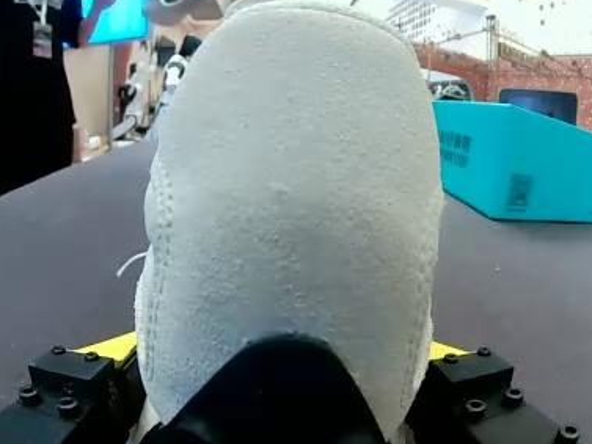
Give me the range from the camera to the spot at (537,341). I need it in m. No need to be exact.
approximately 0.15m
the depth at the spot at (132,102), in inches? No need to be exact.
approximately 155in
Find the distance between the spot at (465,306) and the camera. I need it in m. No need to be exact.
approximately 0.19m
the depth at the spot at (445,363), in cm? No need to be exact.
approximately 8cm
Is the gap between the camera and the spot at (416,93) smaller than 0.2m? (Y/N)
Y
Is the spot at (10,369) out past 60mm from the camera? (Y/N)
Y
